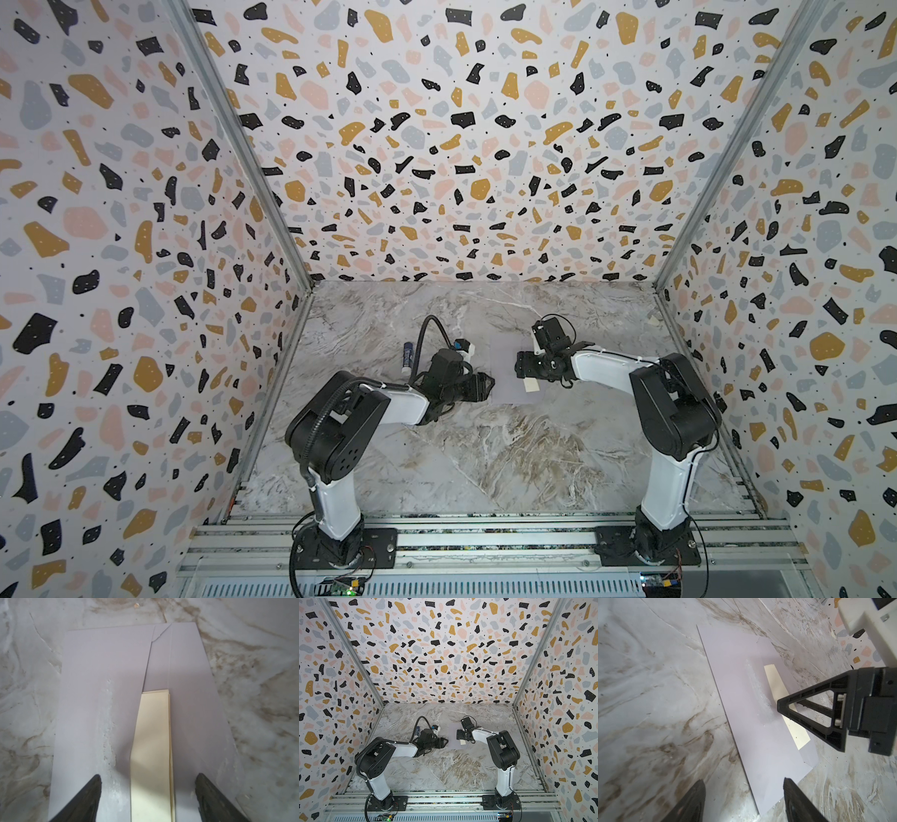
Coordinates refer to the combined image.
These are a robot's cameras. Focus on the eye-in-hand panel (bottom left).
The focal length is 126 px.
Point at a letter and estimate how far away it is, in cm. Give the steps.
Position in the image: (151, 733)
Opposite edges: (130, 757), (172, 755)
Size in pixels = √((172 - 130)² + (757 - 755)²) = 42 px
Real size ≈ 3.6 cm
Depth = focal length × real size / size in pixels = 126 × 3.6 / 42 = 10.8 cm
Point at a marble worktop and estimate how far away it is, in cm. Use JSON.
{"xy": [11, 695], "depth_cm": 14.6}
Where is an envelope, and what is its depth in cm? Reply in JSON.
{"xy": [88, 675], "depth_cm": 12.3}
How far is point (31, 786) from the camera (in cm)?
13.5
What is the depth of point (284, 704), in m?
0.087
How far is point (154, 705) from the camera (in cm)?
10.6
